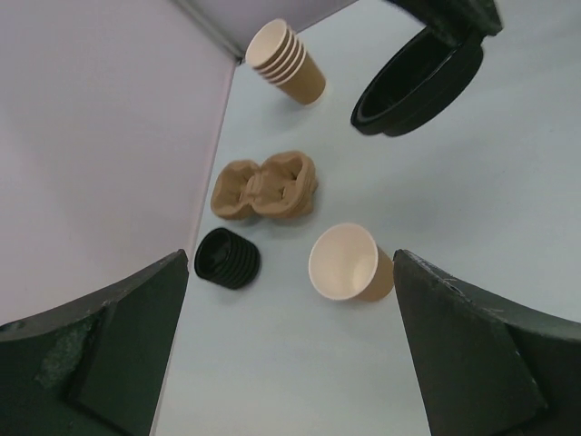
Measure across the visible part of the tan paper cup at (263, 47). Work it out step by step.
Physical size ≈ 8.4 cm
Edge pixels: (248, 63), (286, 25)
Size in pixels = √((286 − 248)² + (63 − 25)²) = 54 px
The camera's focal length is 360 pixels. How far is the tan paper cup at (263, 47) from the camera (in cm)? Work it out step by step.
Distance = focal length × physical size ÷ size in pixels = 360 × 8.4 ÷ 54 = 56.0 cm
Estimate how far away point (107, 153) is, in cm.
63.7
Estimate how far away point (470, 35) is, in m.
0.171
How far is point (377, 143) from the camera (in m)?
0.536
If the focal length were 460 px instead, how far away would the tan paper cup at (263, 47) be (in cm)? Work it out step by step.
Distance = focal length × physical size ÷ size in pixels = 460 × 8.4 ÷ 54 = 71.6 cm
